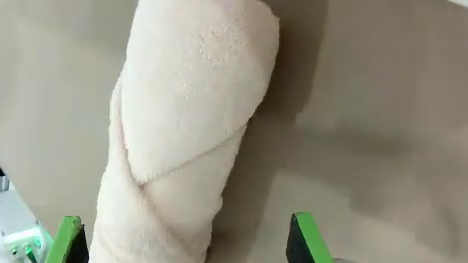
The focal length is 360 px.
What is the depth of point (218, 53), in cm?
15.4
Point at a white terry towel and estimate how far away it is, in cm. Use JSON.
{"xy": [192, 85], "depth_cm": 15.7}
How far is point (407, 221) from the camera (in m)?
0.148
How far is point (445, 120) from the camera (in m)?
0.136
